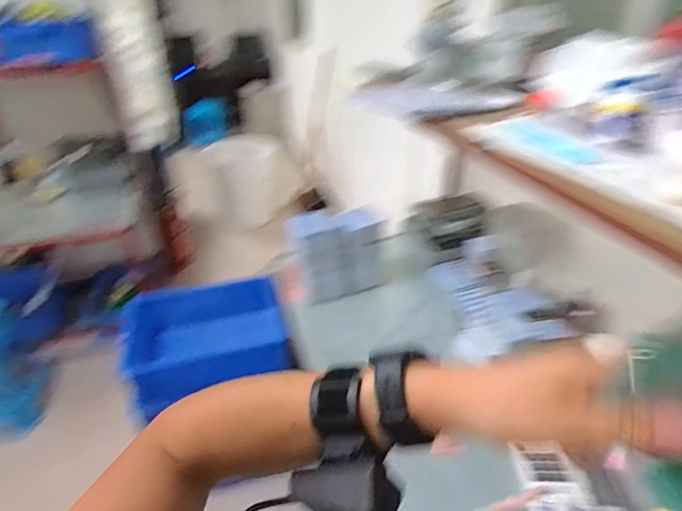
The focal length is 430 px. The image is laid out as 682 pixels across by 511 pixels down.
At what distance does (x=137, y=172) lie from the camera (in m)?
2.209

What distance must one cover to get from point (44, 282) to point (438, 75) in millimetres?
2274

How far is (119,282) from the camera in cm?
250.1

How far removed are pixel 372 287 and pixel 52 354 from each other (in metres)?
1.524

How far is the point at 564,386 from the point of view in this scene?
22.1cm

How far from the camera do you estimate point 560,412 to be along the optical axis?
0.722ft

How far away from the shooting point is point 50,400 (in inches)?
71.77

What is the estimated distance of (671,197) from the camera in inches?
18.70

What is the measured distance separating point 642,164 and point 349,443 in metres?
0.549

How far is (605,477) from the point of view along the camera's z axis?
790 mm

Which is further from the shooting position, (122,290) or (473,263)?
(122,290)

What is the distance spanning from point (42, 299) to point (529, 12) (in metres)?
2.579

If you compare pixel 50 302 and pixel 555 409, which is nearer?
pixel 555 409

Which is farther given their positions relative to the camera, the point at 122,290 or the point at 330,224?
the point at 122,290

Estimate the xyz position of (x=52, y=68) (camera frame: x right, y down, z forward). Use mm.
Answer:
(-1246, -808, 1837)

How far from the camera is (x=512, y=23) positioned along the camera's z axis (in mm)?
1077

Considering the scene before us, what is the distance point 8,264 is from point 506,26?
2.374 meters

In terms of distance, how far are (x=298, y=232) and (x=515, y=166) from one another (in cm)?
78.0

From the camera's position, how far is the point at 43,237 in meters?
1.719

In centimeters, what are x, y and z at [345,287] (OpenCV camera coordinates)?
(1.5, 9.8, 130.4)

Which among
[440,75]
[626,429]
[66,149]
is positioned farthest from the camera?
[66,149]

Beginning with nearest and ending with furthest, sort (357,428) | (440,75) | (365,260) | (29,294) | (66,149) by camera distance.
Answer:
1. (357,428)
2. (440,75)
3. (365,260)
4. (66,149)
5. (29,294)

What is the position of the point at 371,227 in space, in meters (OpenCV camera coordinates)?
(0.087, -0.081, 1.233)
